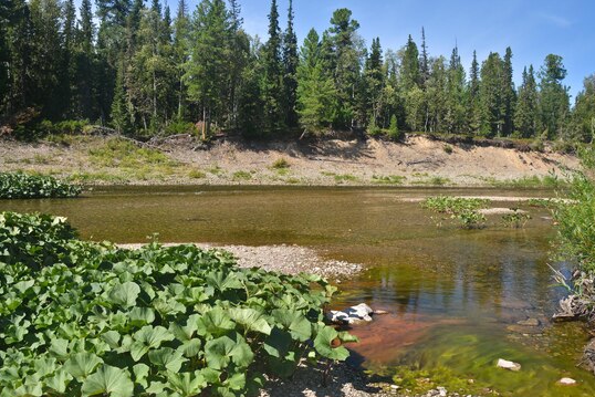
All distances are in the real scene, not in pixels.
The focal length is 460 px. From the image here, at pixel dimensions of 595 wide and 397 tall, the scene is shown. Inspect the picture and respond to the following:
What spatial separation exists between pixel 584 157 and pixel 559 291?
14.8 ft

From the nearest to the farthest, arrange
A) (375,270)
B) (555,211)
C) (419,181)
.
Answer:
(555,211), (375,270), (419,181)

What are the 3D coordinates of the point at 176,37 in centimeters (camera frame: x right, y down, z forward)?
(-2076, -2773, 7913)

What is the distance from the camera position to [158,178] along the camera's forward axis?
49.3m

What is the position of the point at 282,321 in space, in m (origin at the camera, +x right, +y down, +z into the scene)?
(-0.19, 1.62, 6.07)

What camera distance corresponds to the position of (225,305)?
20.5 ft

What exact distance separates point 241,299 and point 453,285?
286 inches

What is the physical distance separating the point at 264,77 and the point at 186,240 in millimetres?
60232

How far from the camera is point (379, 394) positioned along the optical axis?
20.0 feet

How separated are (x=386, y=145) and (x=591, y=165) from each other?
69140mm

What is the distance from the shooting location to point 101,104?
248ft

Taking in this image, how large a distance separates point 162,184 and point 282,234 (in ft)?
97.6

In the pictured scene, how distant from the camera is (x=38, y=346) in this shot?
5527 millimetres

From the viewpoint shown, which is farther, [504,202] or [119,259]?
[504,202]

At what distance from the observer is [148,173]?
50.7 meters

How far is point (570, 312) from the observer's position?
9.51 metres

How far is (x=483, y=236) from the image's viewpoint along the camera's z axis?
2069 centimetres

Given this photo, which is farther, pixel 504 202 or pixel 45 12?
pixel 45 12

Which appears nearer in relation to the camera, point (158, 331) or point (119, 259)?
point (158, 331)

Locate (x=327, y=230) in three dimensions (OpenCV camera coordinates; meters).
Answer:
(1.45, 1.52, 21.72)

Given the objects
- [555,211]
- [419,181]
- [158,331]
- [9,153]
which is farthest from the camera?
[419,181]

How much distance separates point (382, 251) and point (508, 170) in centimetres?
7014

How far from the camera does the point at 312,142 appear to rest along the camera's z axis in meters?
71.8
